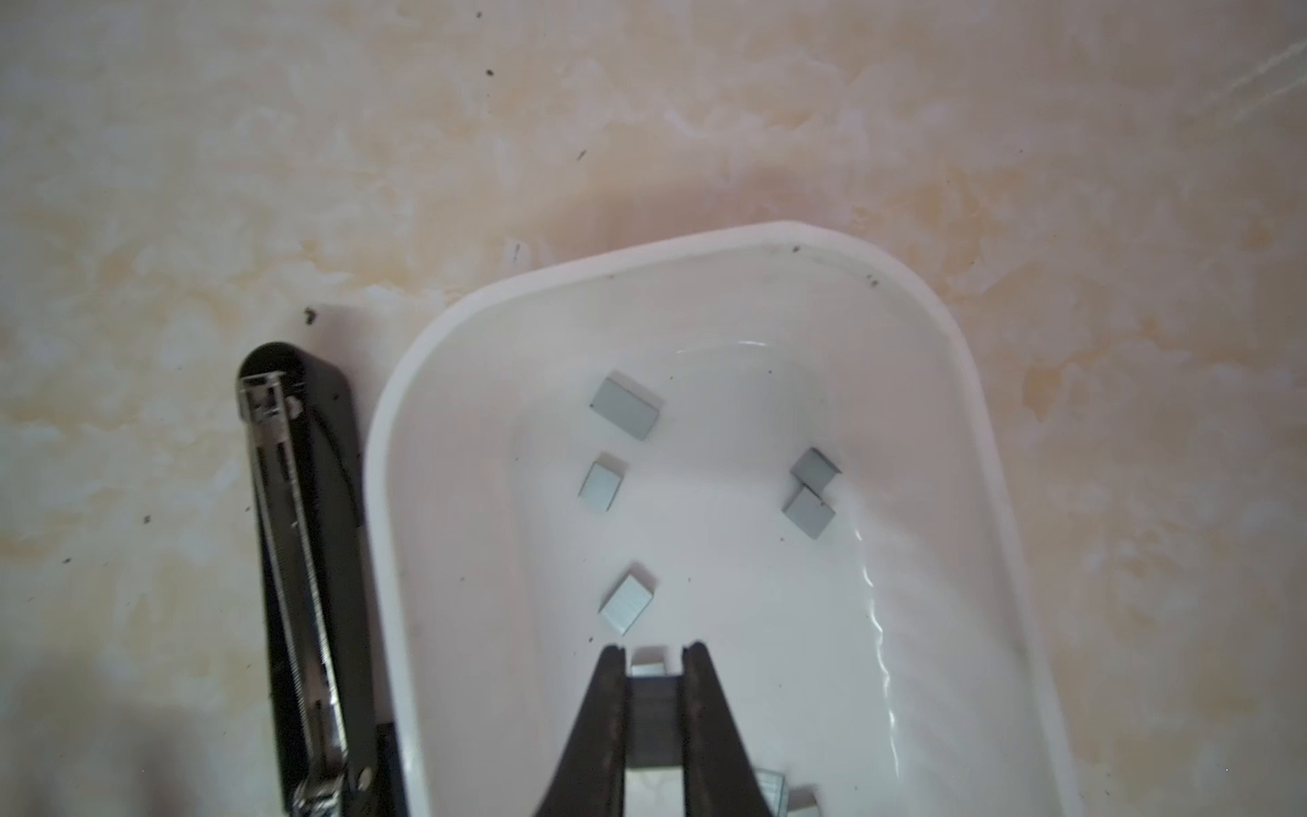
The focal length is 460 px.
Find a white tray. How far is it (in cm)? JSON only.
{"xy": [868, 634], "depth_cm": 17.6}
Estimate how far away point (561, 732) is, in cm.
17.4
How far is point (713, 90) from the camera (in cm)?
19.6
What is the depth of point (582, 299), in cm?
13.0
